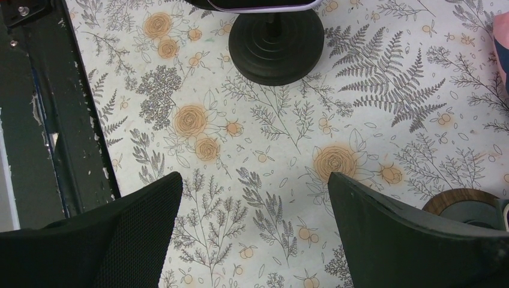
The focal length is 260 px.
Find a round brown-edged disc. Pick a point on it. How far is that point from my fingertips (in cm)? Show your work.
Where the fingertips would meet: pixel (255, 178), depth: about 14.9 cm
Round brown-edged disc: pixel (451, 196), depth: about 24.3 cm
Ahead = object depth - fingertip depth = 24.3 - 14.9 = 9.4 cm
Right of the fingertips: about 18.5 cm
Down from the fingertips: about 2.9 cm
Straight-line distance = sqrt(ahead^2 + right^2 + down^2) = sqrt(9.4^2 + 18.5^2 + 2.9^2) = 21.0 cm
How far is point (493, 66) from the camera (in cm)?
27.2
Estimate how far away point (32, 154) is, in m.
0.323
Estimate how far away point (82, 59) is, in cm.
35.5
